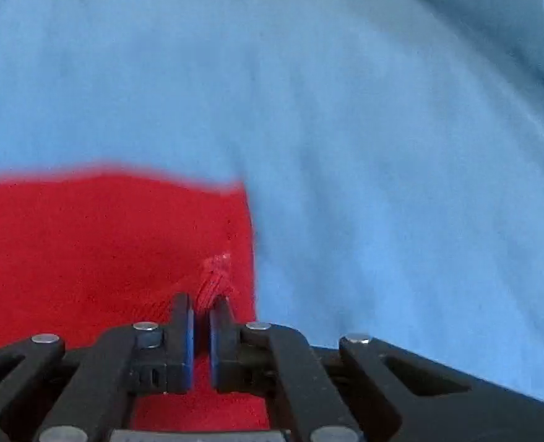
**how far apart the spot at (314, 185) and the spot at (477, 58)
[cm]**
Close to 25.2 cm.

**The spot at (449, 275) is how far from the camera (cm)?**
Around 25.0 cm.

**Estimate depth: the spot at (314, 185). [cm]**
Around 29.2 cm.

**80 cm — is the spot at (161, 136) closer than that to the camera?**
Yes.

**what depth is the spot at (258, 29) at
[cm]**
Approximately 43.7 cm.

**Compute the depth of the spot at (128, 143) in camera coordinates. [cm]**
Looks like 31.7 cm.

